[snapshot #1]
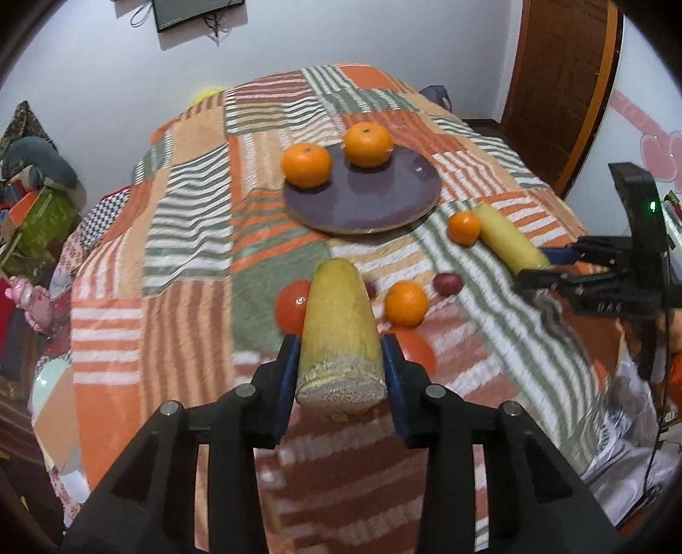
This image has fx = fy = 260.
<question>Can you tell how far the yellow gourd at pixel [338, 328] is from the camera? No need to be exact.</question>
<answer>The camera is 11 cm from the yellow gourd at pixel [338, 328].</answer>
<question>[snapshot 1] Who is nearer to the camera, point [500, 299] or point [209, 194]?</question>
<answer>Point [500, 299] is the nearer one.</answer>
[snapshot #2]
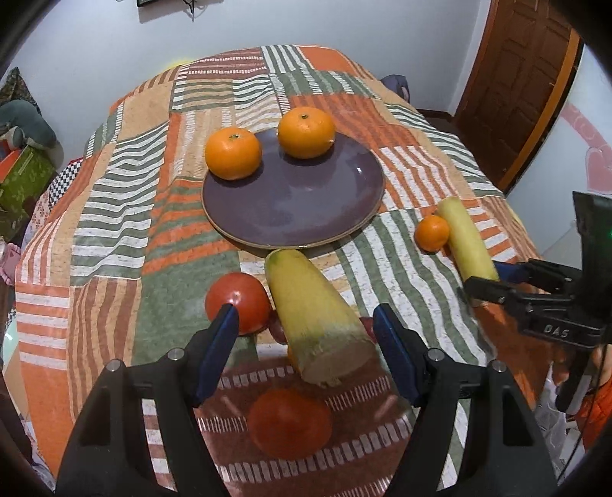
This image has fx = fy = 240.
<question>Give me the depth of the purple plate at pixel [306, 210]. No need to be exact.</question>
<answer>I'd estimate 22 cm.</answer>
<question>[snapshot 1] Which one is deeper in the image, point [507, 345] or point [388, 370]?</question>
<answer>point [507, 345]</answer>
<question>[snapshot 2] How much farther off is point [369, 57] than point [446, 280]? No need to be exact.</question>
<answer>Roughly 90 cm farther from the camera.</answer>
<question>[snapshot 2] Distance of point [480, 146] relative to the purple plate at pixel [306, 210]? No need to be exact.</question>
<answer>Estimated: 206 cm.</answer>
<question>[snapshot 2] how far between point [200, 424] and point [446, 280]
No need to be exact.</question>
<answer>I get 23 cm.</answer>
